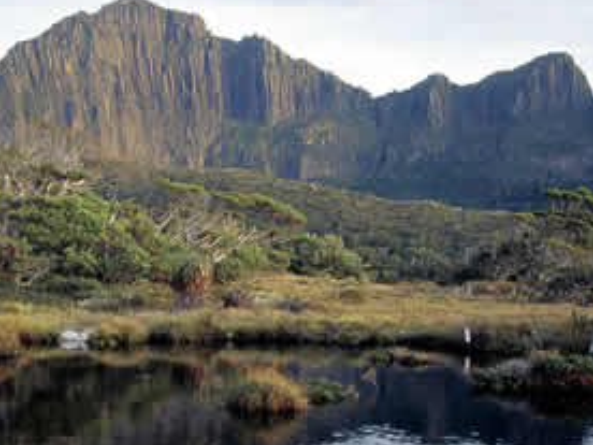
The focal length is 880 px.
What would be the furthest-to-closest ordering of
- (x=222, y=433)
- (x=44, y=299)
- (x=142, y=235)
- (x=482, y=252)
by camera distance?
(x=482, y=252), (x=142, y=235), (x=44, y=299), (x=222, y=433)

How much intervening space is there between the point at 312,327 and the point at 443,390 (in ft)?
34.6

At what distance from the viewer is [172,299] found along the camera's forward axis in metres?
40.0

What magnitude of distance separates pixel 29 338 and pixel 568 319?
779 inches

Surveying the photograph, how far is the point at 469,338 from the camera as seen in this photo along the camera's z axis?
31431 millimetres

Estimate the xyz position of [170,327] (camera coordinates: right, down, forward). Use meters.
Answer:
(-4.66, 3.90, 32.12)

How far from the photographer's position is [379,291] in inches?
2032

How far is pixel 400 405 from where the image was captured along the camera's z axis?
20825 mm

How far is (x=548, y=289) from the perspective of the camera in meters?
52.0

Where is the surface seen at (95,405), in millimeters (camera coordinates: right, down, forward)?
(-4550, 4148, 19514)

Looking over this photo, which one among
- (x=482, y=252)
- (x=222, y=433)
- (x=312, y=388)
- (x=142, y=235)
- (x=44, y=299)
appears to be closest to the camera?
(x=222, y=433)

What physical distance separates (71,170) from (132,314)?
20.2 m

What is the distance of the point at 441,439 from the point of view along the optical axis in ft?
57.5

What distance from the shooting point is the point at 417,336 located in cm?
3298

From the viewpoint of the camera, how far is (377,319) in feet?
117

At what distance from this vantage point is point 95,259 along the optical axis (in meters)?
42.4

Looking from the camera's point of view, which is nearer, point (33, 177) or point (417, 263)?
point (33, 177)

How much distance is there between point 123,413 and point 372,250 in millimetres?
62392

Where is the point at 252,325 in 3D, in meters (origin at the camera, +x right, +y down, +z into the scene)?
(-1.69, 3.87, 32.98)

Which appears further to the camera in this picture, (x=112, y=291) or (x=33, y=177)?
(x=33, y=177)

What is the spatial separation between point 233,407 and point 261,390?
29.5 inches

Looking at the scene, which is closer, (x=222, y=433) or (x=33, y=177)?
(x=222, y=433)

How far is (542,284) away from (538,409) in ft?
105
